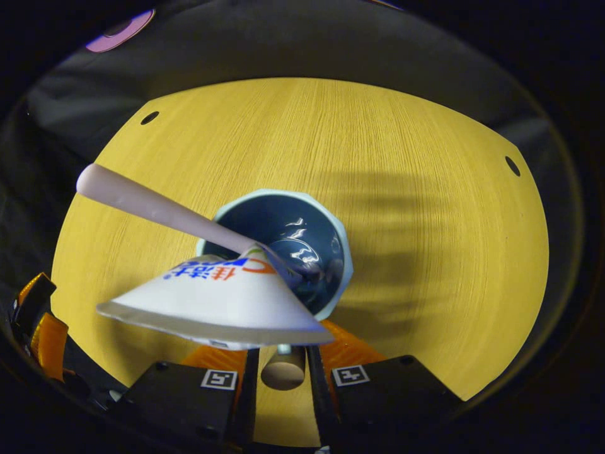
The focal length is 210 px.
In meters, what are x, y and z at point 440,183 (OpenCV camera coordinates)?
(0.190, -0.066, 0.224)

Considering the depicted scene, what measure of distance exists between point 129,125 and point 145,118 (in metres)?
0.075

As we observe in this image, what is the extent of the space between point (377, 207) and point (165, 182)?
0.938 feet

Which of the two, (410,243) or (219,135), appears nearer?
(410,243)

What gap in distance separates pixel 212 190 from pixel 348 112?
0.250 m

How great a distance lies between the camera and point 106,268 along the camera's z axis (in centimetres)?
19.3

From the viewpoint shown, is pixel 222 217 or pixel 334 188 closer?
pixel 222 217

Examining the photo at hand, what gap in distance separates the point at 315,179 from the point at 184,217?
184mm

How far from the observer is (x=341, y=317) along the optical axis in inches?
6.97

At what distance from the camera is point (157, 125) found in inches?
12.03

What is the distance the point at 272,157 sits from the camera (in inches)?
9.62

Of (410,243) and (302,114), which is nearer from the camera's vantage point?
(410,243)

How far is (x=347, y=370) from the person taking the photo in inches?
2.37

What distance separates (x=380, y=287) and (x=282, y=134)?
0.251 meters

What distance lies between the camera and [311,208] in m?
0.100

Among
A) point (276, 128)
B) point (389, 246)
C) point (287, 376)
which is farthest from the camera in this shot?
point (276, 128)

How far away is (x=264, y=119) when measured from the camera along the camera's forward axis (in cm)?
27.6

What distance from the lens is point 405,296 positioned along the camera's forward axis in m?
0.181

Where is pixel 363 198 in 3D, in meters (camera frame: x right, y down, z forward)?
(0.069, -0.036, 0.219)

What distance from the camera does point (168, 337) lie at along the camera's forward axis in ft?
0.566

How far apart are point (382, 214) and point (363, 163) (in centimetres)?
7.8

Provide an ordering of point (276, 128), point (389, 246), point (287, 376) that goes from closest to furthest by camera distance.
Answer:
point (287, 376), point (389, 246), point (276, 128)

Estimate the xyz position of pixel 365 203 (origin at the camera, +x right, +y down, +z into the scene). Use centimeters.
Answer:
(7.0, -3.0, 21.7)
